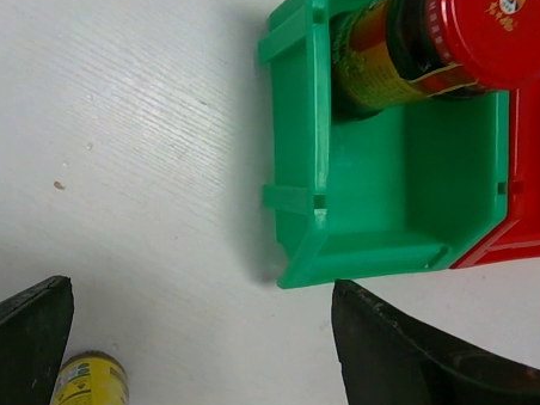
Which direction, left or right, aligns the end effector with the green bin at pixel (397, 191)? Right
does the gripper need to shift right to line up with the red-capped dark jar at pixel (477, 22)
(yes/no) Yes
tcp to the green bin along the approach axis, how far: 15.1 cm
